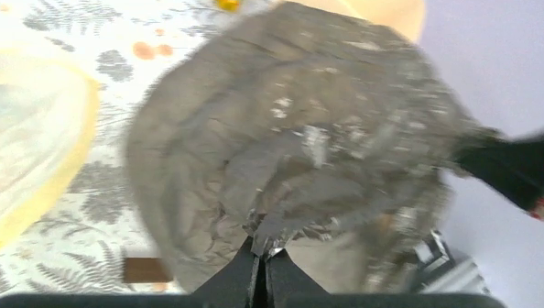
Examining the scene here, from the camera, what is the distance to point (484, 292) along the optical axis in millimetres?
831

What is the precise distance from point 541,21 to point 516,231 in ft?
1.311

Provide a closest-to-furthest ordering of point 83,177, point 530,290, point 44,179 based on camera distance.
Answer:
point 44,179
point 83,177
point 530,290

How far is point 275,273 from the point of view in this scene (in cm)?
9.7

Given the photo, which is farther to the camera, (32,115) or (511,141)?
(32,115)

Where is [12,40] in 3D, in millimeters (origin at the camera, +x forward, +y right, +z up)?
(329, -215, 93)

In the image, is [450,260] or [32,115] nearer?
[32,115]

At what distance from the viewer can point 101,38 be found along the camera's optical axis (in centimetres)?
62.3

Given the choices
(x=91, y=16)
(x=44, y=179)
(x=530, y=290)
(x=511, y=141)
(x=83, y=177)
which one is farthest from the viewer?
(x=530, y=290)

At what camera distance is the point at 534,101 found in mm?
732

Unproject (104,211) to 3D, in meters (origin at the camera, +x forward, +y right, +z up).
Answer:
(0.509, -0.219, -0.075)

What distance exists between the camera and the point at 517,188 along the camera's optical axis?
0.353 m

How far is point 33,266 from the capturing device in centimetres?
44.2

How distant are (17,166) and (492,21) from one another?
827mm

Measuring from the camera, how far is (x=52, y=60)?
368 millimetres

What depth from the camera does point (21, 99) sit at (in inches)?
18.22

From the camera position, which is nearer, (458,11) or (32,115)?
(32,115)

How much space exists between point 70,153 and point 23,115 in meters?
0.077

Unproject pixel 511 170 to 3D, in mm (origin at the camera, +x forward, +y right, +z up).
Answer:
(358, 219, -15)

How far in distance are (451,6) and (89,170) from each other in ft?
2.460

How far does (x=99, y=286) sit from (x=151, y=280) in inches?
2.44

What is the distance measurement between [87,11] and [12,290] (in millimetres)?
429

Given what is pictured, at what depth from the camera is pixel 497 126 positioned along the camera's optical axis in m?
0.787
